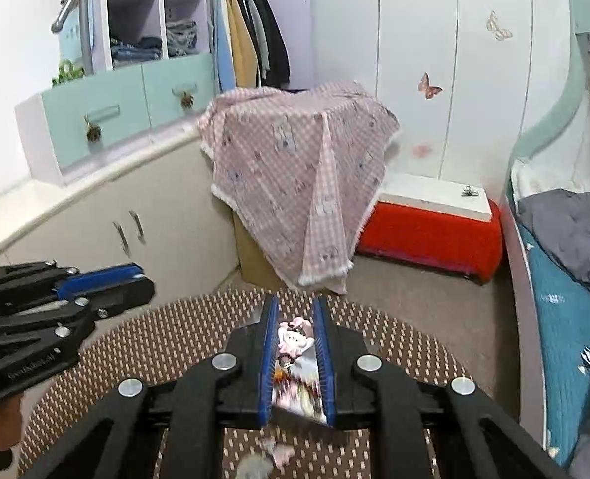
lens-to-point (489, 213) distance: 120.1 centimeters
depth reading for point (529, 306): 77.9 centimeters
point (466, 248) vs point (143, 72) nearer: point (143, 72)
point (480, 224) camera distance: 121.4 centimeters
